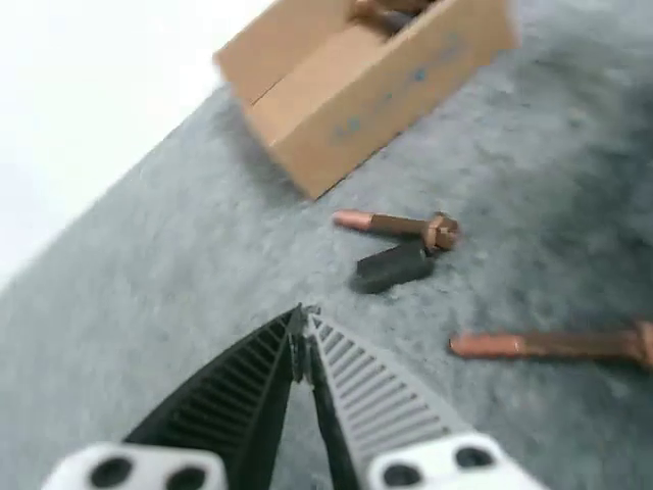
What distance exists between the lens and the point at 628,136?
202mm

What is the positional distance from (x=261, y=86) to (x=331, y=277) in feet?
0.660

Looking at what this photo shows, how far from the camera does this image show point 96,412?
0.301m

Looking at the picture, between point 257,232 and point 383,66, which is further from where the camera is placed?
point 257,232

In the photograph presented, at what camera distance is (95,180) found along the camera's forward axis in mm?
452

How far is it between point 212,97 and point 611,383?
1.301 feet

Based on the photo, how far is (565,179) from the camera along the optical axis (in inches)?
8.16

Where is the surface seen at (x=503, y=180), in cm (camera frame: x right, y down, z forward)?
(8.6, -3.1, 22.4)

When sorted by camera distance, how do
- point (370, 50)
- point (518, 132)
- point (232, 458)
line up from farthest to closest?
point (370, 50) > point (518, 132) > point (232, 458)

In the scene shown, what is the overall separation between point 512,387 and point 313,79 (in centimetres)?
27.0

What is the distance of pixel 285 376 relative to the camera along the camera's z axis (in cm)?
11.4

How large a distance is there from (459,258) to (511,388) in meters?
0.063

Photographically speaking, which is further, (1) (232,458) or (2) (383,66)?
(2) (383,66)

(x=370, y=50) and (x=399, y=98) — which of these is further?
(x=370, y=50)

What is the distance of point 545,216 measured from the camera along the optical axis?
20.3 cm

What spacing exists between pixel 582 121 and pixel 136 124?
0.375 metres

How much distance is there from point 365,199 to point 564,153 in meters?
0.103

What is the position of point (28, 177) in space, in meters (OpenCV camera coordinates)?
(-0.275, -0.063, 0.426)

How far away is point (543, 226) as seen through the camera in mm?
201

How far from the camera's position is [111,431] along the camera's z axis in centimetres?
28.4

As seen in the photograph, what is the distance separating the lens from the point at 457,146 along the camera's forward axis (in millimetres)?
251

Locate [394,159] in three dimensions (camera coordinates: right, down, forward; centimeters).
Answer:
(4.0, -5.0, 27.1)

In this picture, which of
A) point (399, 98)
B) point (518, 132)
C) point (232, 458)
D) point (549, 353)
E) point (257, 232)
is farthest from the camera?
point (257, 232)
